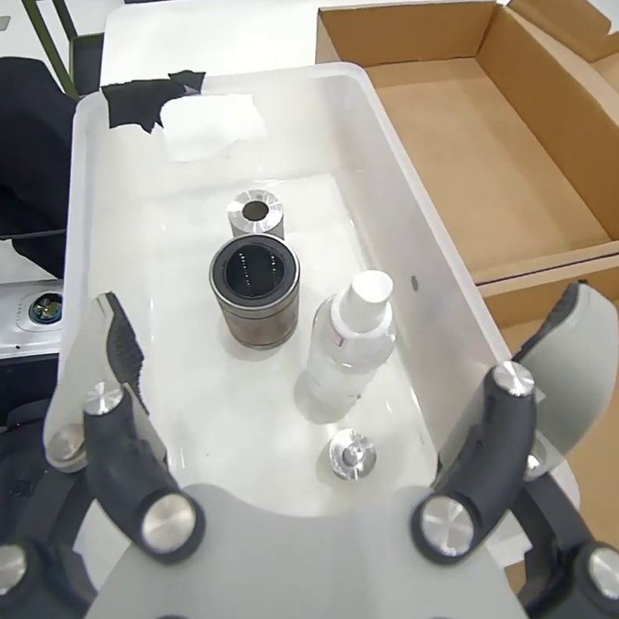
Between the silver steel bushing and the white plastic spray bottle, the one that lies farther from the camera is the silver steel bushing.
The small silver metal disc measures 30 mm across.
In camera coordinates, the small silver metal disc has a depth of 230 mm.
